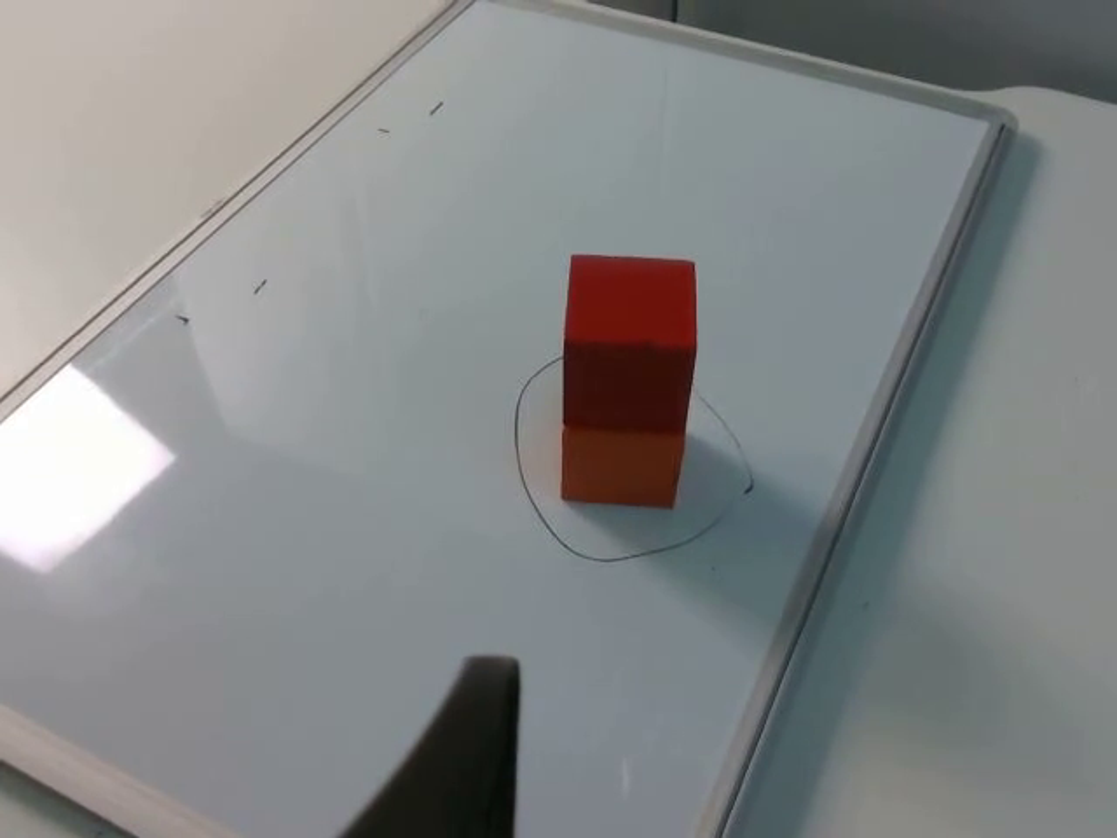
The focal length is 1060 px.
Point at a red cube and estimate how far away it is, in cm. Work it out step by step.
Pixel: (630, 348)
Opposite edges: (625, 430), (635, 258)
Size in pixels = √((635 - 625)² + (430 - 258)²) = 172 px
Actual size ≈ 6.7 cm
Depth = focal length · actual size / size in pixels = 1060 · 6.7 / 172 = 41.3 cm
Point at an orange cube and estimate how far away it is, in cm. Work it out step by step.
Pixel: (611, 467)
Opposite edges: (562, 463), (679, 471)
Size in pixels = √((679 - 562)² + (471 - 463)²) = 117 px
Actual size ≈ 4.8 cm
Depth = focal length · actual size / size in pixels = 1060 · 4.8 / 117 = 43.5 cm
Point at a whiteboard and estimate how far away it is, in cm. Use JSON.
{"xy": [269, 522], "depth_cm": 46.0}
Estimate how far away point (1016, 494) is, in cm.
47.1
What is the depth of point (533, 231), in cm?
58.6
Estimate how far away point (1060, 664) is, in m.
0.42
